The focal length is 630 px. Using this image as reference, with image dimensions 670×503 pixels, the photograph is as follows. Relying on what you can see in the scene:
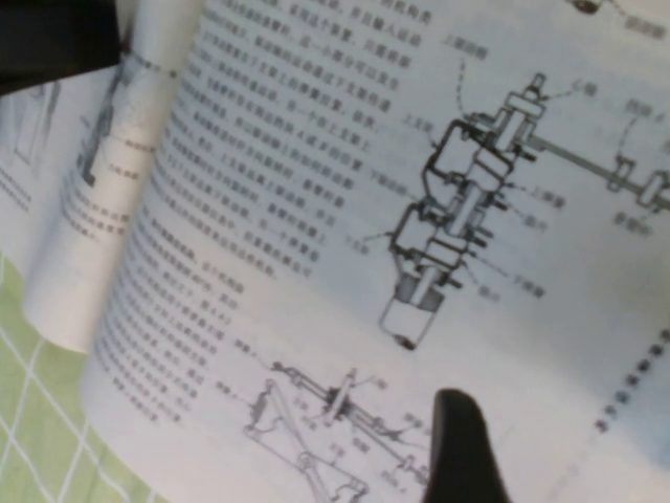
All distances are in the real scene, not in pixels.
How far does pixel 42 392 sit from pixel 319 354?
7.15 inches

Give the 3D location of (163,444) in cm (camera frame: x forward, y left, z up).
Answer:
(19.3, 5.1, -5.4)

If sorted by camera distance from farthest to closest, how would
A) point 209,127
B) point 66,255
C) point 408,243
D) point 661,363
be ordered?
point 66,255, point 209,127, point 408,243, point 661,363

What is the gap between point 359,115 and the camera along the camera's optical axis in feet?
0.49

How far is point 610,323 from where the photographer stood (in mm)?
126

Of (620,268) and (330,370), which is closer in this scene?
(620,268)

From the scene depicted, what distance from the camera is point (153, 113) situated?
193 millimetres

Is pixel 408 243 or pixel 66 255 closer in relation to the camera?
pixel 408 243

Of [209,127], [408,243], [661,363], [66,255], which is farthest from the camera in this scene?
[66,255]

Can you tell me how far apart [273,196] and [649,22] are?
0.09 metres

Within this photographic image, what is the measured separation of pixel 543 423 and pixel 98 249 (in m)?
0.15

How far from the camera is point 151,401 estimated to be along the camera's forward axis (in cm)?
19.5

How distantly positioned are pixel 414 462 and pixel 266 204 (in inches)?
2.92

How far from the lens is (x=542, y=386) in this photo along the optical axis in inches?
5.26

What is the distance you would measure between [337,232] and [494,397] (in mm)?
53

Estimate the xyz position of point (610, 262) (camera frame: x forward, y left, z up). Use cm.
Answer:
(12.5, -5.4, 0.1)

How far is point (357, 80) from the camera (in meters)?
0.15

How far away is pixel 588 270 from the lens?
5.00 inches

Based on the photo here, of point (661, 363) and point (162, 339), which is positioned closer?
point (661, 363)

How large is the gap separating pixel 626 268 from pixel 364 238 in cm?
5.7

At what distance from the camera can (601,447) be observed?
0.13 meters

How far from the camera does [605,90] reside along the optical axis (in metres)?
0.12

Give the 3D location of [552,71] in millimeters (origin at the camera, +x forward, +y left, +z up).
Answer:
(129, -44, 39)
